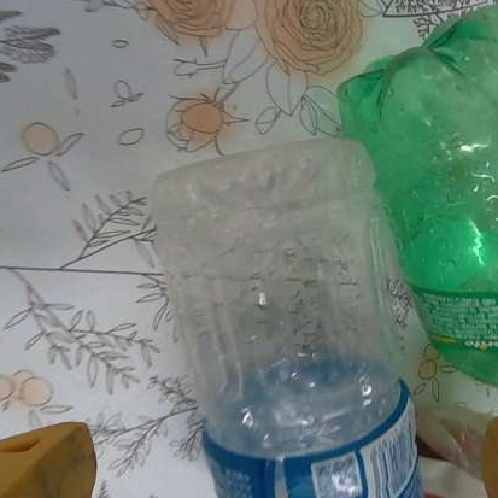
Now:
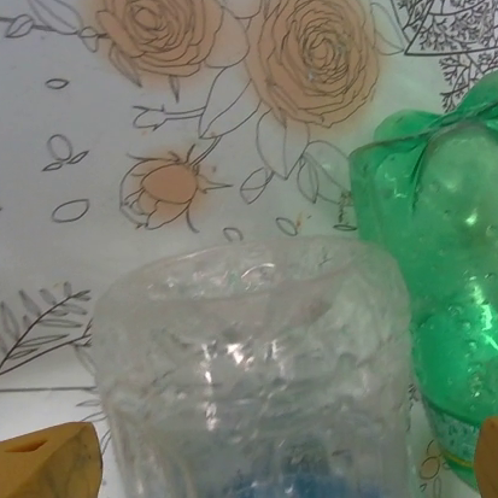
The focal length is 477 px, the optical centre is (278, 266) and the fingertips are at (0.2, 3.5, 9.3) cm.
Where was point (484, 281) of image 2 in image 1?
[433, 162]
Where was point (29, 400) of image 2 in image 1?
[104, 280]
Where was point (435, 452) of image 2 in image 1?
[431, 355]
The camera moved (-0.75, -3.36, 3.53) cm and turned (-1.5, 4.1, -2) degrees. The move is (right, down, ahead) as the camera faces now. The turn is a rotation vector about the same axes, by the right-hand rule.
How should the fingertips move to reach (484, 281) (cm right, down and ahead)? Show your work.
Same point in image 1: (433, 162)
Lens distortion: small
Without the rotation = (433, 162) rotated by (1.5, -4.1, 2) degrees = (401, 156)
Parallax in y = 156 - 281 = -125 px
Pixels from centre = 156 - 266 = -110 px
Depth = (focal length * move down - pixels from centre * move ahead) / parallax = (477 * (-3.36) - (-110) * 3.53) / (-125) = (-1602.72 - (-388.3)) / (-125) = -1214.42 / (-125) = 9.7 cm
Right of the camera = (x - centre x) * depth / focal length = (484 - 278) * 9.7 / 477 = 4.2 cm
Down from the camera = (y - centre y) * depth / focal length = (281 - 266) * 9.7 / 477 = 0.3 cm
From the fingertips = (right, down, depth) - fingertips = (4.2, 0.3, 9.7) - (0.2, 3.5, 9.3) = (4.0, -3.2, 0.4) cm
Between the fingers? no
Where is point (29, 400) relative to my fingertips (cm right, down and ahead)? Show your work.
Same point in image 1: (104, 280)
Lens distortion: small
Without the rotation = (104, 280) rotated by (1.5, -4.1, 2) degrees = (64, 261)
Parallax in y = 261 - 400 = -139 px
Pixels from centre = 261 - 266 = -5 px
Depth = (focal length * move down - pixels from centre * move ahead) / parallax = (477 * (-3.36) - (-5) * 3.53) / (-139) = (-1602.72 - (-17.65)) / (-139) = -1585.07 / (-139) = 11.4 cm
Right of the camera = (x - centre x) * depth / focal length = (29 - 278) * 11.4 / 477 = -6.0 cm
Down from the camera = (y - centre y) * depth / focal length = (400 - 266) * 11.4 / 477 = 3.2 cm
From the fingertips = (right, down, depth) - fingertips = (-6.0, 3.2, 11.4) - (0.2, 3.5, 9.3) = (-6.2, -0.3, 2.1) cm
Between the fingers? no
